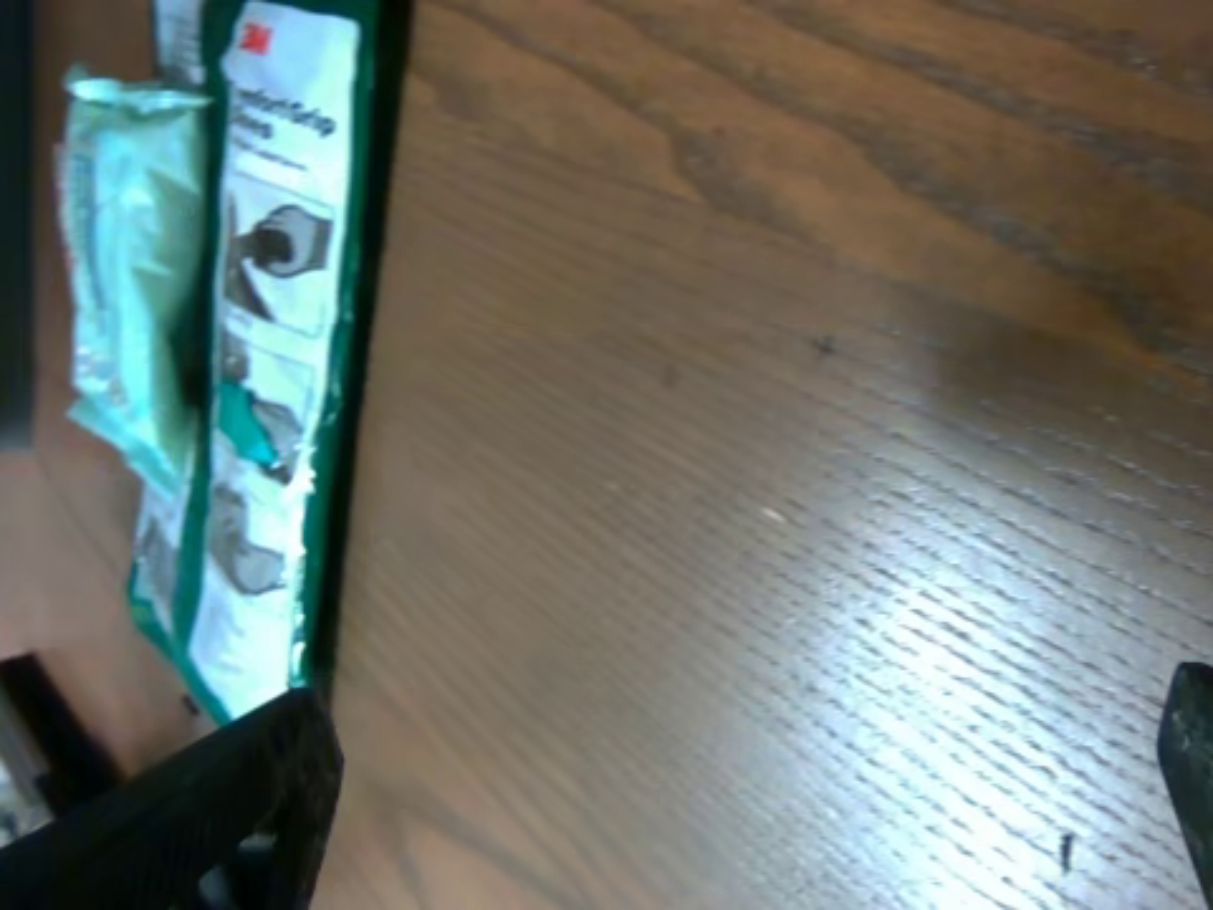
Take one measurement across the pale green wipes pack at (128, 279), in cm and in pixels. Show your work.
Actual span ≈ 12.2 cm
Opposite edges: (123, 454), (135, 88)
Span in the image = √((135 - 123)² + (454 - 88)²) = 366 px
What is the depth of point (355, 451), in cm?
25.0
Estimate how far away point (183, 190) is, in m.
0.248
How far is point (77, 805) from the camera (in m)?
0.418
